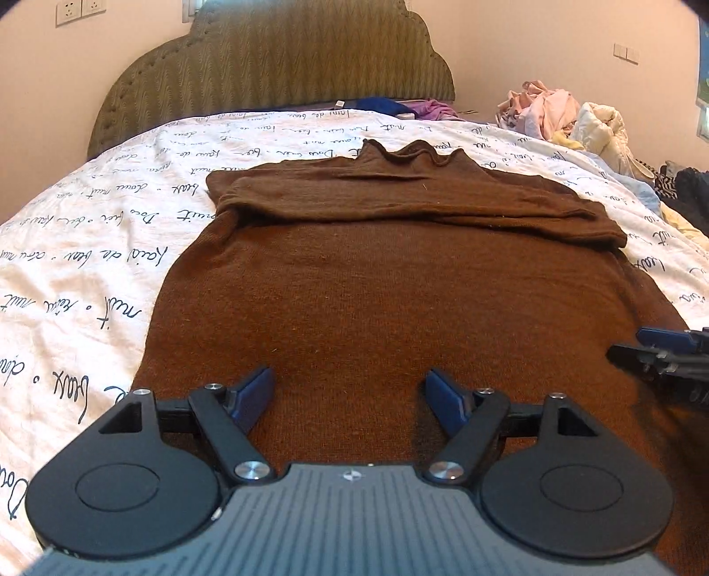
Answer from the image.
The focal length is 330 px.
nearest to cam (point x=477, y=42|point x=547, y=439) = Point x=547, y=439
point x=157, y=532 camera depth = 4 cm
3D distance between point x=145, y=120 and point x=562, y=285 = 112 cm
more distant: point x=260, y=171 or point x=562, y=285 = Point x=260, y=171
camera depth of point x=457, y=535 = 4 cm
